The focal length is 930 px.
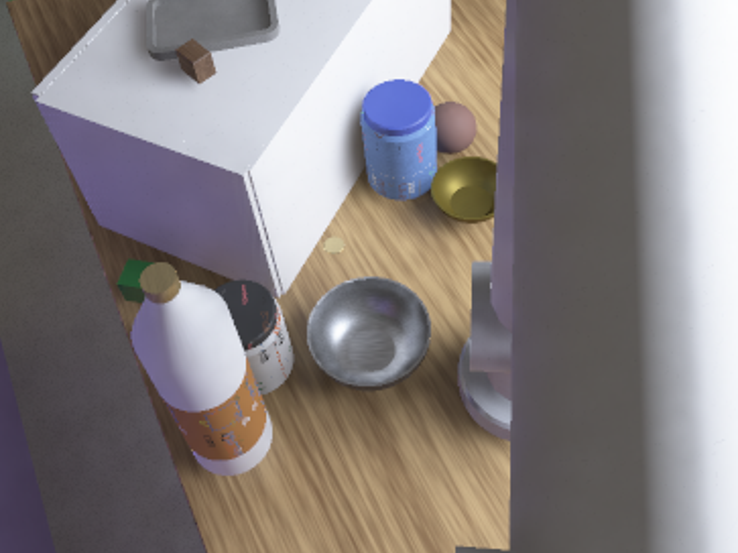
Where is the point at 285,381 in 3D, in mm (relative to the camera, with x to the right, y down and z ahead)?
(-93, 115, 1033)

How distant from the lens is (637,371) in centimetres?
27.2

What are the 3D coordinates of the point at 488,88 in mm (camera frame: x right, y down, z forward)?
(163, -255, 1250)

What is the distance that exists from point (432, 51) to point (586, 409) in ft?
3.479

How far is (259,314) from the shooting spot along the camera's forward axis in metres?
0.949

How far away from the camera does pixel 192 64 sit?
0.949 metres

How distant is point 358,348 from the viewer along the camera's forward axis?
3.424ft

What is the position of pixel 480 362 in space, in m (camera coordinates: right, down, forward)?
(0.102, 0.079, 0.869)

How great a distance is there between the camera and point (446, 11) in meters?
1.271

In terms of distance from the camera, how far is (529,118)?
318 millimetres

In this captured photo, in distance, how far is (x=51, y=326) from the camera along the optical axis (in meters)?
2.087

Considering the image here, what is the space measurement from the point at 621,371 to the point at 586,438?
22mm

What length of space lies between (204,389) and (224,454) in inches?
5.43

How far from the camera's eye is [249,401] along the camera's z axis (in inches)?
35.20

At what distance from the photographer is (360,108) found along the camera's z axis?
1.109 metres
